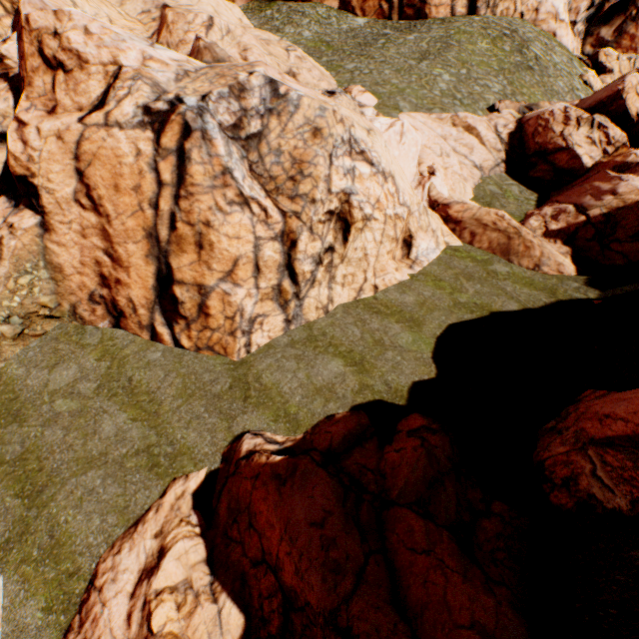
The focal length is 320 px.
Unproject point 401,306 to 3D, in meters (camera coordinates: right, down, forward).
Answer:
(3.44, -0.56, 13.34)

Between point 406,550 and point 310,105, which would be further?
point 310,105

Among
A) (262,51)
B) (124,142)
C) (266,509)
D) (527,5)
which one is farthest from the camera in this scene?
(527,5)

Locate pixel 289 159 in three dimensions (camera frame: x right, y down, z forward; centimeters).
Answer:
(-104, -547, 1091)

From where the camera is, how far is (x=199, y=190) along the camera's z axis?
1009 cm

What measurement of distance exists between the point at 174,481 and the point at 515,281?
1552 centimetres

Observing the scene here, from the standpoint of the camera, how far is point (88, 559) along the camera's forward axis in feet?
24.0

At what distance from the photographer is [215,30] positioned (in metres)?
21.0

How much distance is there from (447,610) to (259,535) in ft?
12.8

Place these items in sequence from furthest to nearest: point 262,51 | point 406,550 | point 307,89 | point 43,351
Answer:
point 262,51 → point 307,89 → point 43,351 → point 406,550

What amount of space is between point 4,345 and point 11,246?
3.39 m

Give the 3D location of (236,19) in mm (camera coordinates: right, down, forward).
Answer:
(-7119, -25619, 27281)

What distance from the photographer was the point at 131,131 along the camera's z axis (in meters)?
10.1

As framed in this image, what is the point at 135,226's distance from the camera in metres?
10.7

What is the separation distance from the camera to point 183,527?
7582 mm

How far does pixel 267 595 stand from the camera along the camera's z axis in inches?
257

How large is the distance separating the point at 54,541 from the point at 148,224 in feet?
29.3

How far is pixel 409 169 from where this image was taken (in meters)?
18.4

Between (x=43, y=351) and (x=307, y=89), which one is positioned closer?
(x=43, y=351)

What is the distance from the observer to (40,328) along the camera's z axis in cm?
1165

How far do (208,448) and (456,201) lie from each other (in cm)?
1728

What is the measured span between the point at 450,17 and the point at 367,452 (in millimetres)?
50629

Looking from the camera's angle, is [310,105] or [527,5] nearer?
[310,105]
